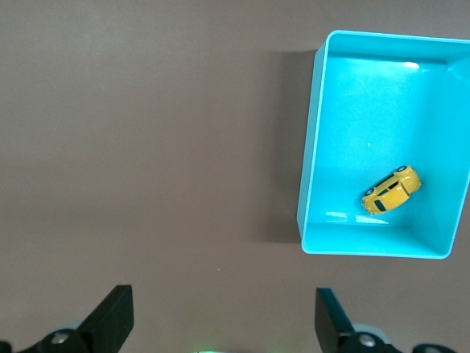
Left or right: where is the yellow beetle car relative to the jaws?
right
Along the approach axis only, how far from the fingertips to the yellow beetle car, in mm? Number only.
363
